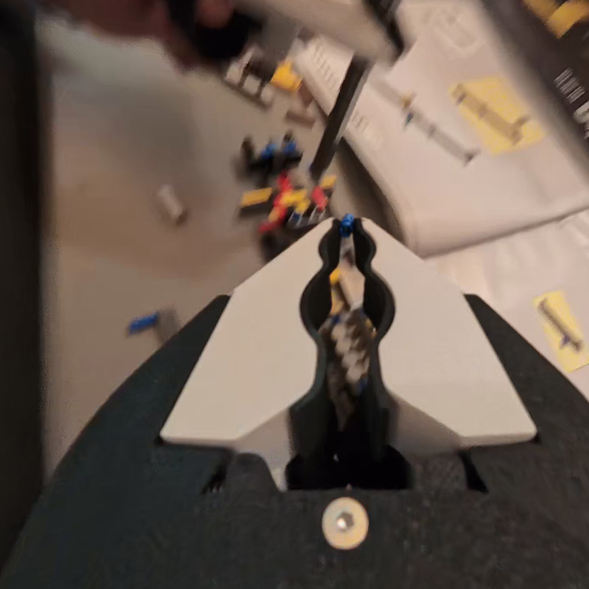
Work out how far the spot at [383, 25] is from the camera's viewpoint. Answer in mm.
126 millimetres
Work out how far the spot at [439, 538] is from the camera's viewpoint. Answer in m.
0.048 metres
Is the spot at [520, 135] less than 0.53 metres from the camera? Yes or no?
Yes
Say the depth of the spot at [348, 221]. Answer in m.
0.136 metres
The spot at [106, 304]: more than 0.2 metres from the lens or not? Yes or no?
Yes
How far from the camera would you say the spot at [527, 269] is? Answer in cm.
27.5 centimetres
